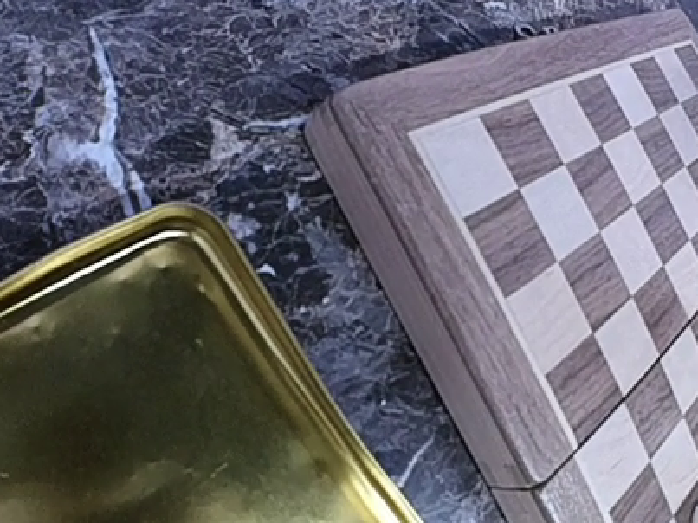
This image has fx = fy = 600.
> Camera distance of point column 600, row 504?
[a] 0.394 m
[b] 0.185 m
[b] 0.185 m
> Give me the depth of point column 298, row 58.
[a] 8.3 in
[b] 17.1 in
[a] 8.3 in
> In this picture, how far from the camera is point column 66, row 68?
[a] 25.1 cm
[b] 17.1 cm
[b] 17.1 cm
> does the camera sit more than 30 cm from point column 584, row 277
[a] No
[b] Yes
[a] No
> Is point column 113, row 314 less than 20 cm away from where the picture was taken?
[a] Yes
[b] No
[a] Yes
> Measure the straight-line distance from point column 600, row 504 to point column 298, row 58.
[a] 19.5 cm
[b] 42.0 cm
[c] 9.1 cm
[a] 19.5 cm
